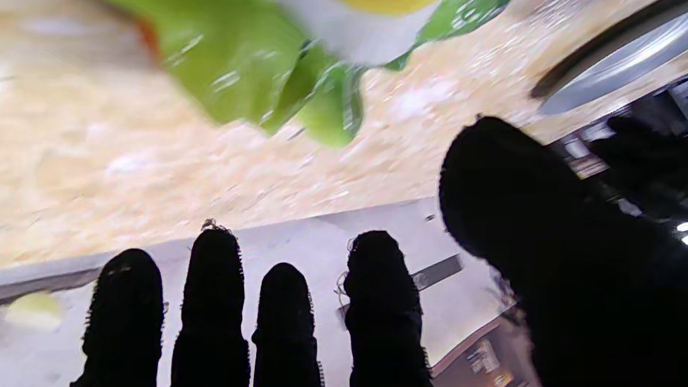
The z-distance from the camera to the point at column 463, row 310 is 774 millimeters.
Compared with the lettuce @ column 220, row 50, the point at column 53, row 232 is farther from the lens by 190 millimeters.
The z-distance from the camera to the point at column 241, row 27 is 114 millimeters.
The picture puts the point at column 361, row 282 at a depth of 121 millimeters.
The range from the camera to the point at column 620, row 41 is 367 millimeters.
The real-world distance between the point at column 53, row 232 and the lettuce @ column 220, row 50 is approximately 285 millimeters.
